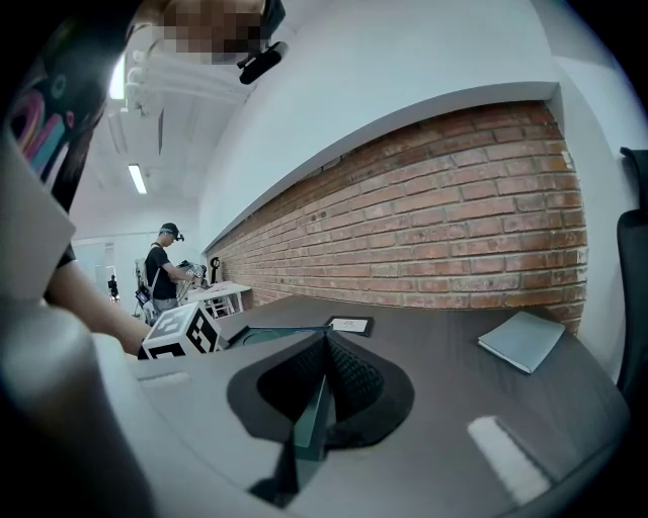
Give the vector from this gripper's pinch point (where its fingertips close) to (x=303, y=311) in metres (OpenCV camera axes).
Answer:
(-0.097, 0.196, 0.563)

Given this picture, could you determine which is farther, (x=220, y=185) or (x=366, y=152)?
(x=220, y=185)

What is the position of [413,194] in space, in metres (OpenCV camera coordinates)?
(0.310, -0.220, 0.480)

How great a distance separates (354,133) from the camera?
460 mm

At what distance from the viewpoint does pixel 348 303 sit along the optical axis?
69.5cm

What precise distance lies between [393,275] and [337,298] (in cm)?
30.9

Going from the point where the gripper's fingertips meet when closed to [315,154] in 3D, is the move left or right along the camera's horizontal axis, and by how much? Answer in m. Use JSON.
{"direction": "left", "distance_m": 0.039}

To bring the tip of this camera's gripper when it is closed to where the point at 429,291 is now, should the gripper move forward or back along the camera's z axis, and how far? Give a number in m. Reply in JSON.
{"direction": "forward", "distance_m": 0.366}

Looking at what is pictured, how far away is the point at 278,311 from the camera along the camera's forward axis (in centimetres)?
70.7

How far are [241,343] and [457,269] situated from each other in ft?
2.145

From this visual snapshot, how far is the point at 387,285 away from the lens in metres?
0.578

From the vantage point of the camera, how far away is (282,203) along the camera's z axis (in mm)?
973

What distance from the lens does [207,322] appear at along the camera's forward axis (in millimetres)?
166

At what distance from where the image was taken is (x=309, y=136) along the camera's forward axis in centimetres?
58.9

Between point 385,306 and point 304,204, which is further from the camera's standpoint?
point 304,204

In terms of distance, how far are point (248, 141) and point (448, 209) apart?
147.8 centimetres

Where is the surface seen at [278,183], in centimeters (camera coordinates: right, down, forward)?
(-26.5, -41.0, 79.3)

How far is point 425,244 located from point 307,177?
68.9 centimetres

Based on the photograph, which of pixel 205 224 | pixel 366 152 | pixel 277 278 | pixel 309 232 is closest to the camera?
pixel 366 152

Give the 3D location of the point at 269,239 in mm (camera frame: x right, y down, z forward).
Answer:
(-430, -132, 1124)

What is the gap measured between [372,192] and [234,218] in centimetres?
125.0

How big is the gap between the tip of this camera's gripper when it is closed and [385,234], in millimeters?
533

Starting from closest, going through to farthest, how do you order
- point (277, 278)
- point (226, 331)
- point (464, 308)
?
1. point (464, 308)
2. point (226, 331)
3. point (277, 278)

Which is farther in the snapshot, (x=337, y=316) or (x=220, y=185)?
(x=220, y=185)

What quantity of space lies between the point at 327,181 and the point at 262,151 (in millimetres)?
578

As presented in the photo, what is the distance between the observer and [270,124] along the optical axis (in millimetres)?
805

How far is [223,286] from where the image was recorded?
5.352 ft
